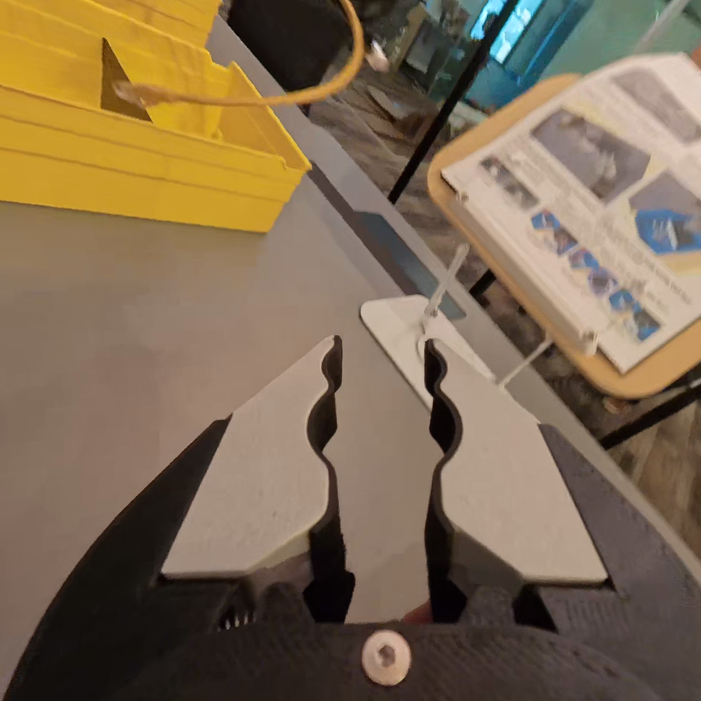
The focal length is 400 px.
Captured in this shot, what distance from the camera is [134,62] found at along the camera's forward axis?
1.665 feet

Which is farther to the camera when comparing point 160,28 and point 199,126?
point 160,28

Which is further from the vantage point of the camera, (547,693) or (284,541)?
(284,541)

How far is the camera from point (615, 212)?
1.345 ft

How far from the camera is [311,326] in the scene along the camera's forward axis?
0.460m

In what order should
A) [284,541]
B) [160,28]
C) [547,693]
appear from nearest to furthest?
[547,693]
[284,541]
[160,28]

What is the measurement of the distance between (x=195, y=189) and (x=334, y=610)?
402mm

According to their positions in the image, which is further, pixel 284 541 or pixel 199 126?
pixel 199 126

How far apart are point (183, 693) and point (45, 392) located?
0.979 ft

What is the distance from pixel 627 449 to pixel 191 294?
105.13 inches

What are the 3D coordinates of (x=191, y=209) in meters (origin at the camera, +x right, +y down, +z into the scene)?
(-0.163, -0.144, 0.451)

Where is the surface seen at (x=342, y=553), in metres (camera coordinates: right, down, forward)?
(-0.004, 0.153, 0.291)

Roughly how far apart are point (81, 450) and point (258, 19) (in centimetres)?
149.8

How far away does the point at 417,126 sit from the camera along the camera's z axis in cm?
415.1

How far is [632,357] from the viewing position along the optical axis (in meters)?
0.358

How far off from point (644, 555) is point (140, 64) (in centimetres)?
64.1

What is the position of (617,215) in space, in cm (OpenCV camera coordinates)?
(28.1, -13.8, 40.8)

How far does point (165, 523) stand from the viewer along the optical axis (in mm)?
71

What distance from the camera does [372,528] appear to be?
0.326 meters

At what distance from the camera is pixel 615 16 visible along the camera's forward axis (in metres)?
4.027

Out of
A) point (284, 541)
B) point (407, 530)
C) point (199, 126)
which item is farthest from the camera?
point (199, 126)

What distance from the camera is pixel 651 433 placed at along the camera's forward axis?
2591 millimetres

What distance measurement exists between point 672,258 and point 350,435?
1.202 ft
